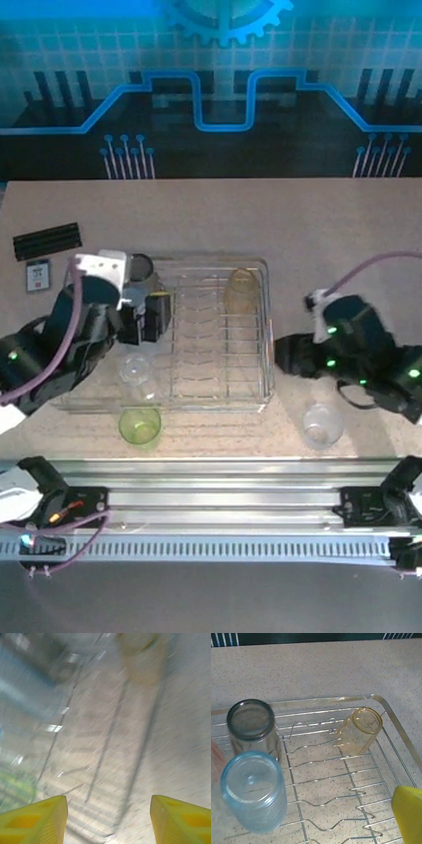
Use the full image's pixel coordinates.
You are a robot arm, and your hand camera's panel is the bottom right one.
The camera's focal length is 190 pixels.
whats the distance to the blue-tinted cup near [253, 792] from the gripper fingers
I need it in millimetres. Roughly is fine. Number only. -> 114
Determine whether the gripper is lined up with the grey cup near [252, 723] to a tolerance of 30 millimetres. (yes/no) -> no
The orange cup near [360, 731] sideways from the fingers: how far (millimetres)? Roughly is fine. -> 109 right
